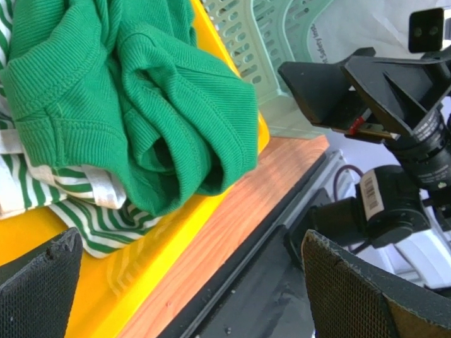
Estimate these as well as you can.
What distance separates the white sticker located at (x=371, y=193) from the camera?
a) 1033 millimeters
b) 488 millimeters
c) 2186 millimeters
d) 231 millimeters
b)
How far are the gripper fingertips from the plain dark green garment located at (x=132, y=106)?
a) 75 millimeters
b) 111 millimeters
b)
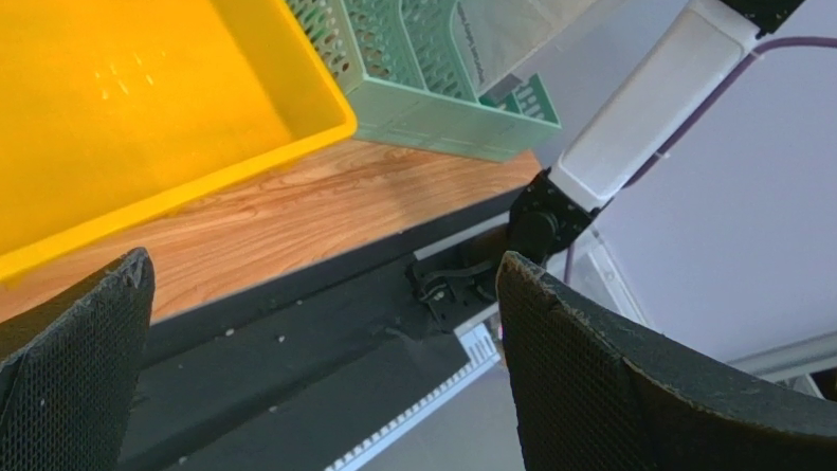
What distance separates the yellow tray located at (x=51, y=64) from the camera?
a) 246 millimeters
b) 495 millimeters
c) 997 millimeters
b)
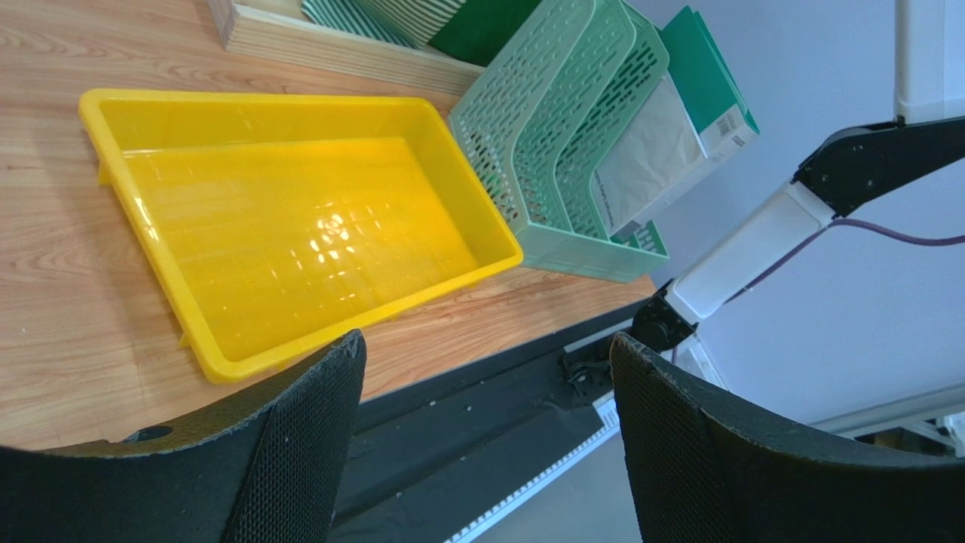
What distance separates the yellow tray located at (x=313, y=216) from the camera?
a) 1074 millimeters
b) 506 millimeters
b)
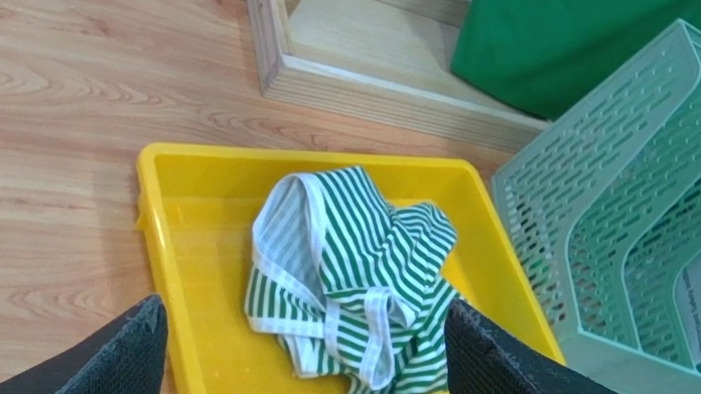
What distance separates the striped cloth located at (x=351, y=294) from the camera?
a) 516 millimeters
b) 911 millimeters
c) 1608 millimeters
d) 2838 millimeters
a)
